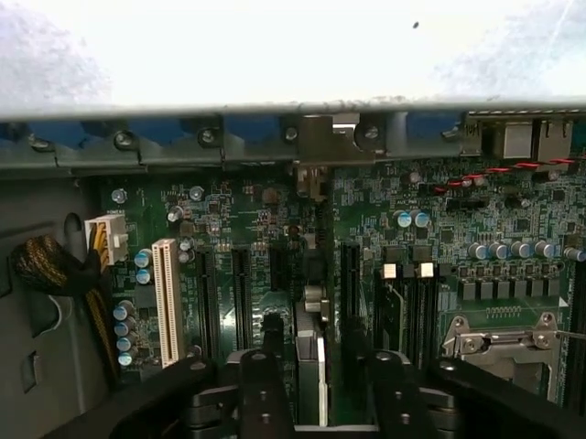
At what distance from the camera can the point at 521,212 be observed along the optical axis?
0.209m

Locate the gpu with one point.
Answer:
(311, 367)

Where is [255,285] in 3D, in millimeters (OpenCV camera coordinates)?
(-21, 35, 206)

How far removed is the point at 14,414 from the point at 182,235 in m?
0.102

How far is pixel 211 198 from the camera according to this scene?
0.198 metres

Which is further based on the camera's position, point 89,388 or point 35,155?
point 89,388

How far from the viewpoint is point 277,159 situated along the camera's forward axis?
93mm

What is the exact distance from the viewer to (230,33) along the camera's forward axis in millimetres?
48

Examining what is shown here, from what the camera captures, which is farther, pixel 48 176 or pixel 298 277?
pixel 298 277

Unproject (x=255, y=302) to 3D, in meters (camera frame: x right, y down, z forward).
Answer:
(-0.021, 0.045, 0.207)

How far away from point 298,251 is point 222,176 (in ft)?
0.192

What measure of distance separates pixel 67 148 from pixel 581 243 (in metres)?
0.263

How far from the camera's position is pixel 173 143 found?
0.287 feet

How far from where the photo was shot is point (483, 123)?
17.7 cm

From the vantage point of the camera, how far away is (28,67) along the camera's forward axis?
0.047 meters

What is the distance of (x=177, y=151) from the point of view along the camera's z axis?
8.9 cm

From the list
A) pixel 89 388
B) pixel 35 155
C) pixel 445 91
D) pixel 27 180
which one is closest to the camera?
pixel 445 91

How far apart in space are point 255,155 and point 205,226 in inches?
4.58
